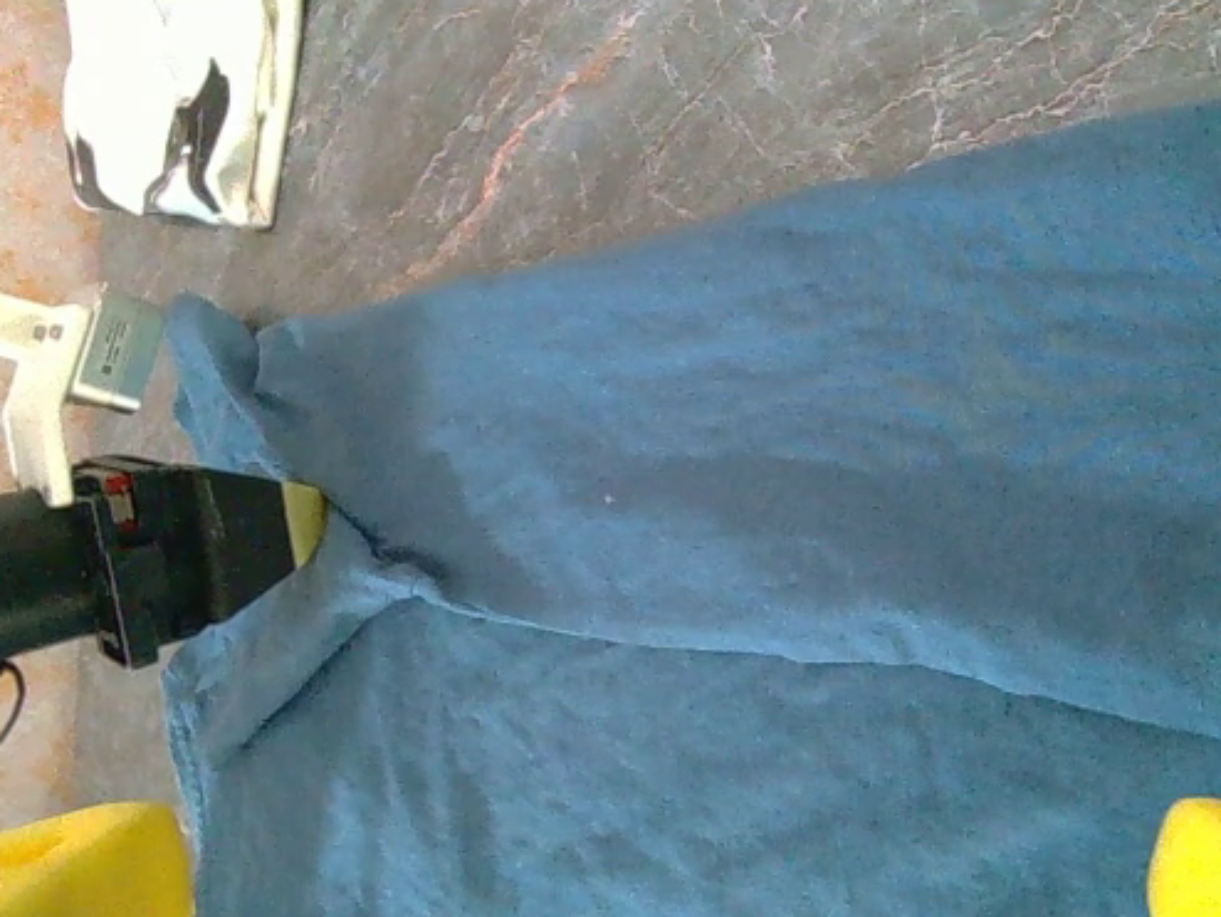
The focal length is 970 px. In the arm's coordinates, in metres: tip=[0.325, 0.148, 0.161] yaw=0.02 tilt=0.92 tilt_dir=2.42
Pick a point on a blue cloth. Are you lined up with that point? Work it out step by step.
Blue cloth: pixel (806, 572)
Where the gripper would land if lowered vertically: (1157, 711)
Gap right in the image ≈ -0.084 m
Gap up in the image ≈ 0.030 m
Image right, in the arm's axes = (cos(yaw), sin(yaw)) = (cos(0.02), sin(0.02)) = (1.000, 0.020)
Image up, in the arm's axes = (-sin(yaw), cos(yaw)) = (-0.020, 1.000)
Move = gap right × image right + gap up × image up = -0.084 × (1.000, 0.020) + 0.030 × (-0.020, 1.000) = (-0.085, 0.028) m
Goal = tip + move = (0.325, 0.148) + (-0.085, 0.028) = (0.240, 0.176) m
Length of the move = √((-0.085)² + 0.028²) = 0.089 m
Lined up (within 0.02 m)? 0.089 ≥ 0.02, so no
